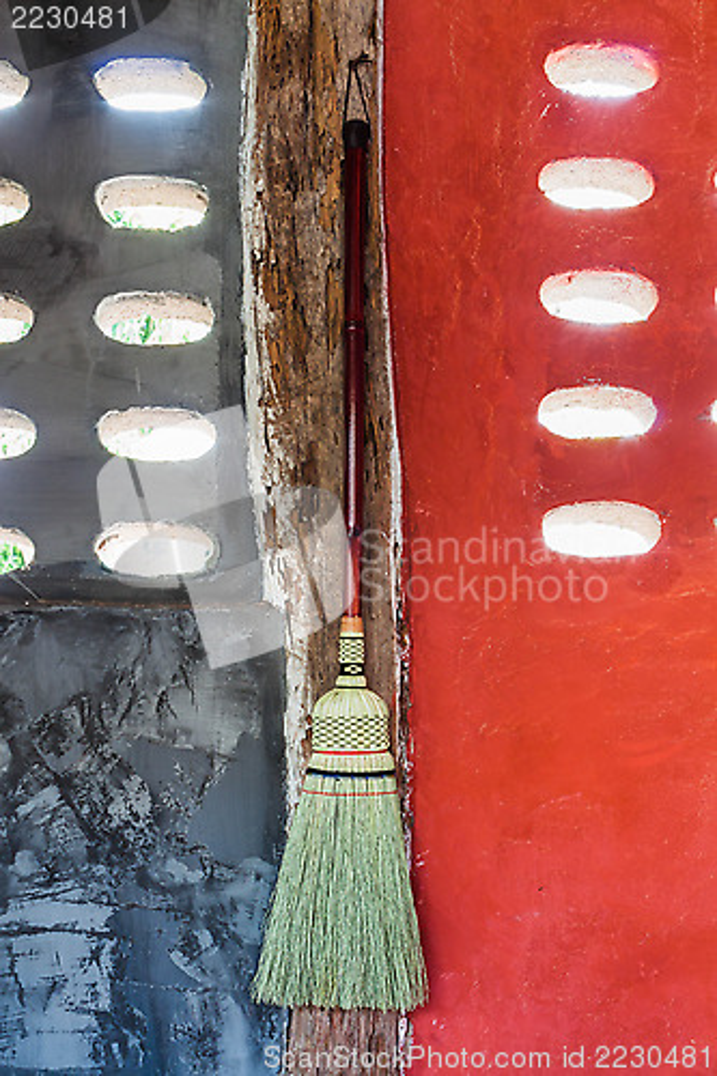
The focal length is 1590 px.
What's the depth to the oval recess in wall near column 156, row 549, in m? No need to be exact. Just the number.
2.4
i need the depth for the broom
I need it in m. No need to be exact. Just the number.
2.2
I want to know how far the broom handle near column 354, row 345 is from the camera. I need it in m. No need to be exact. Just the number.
2.3
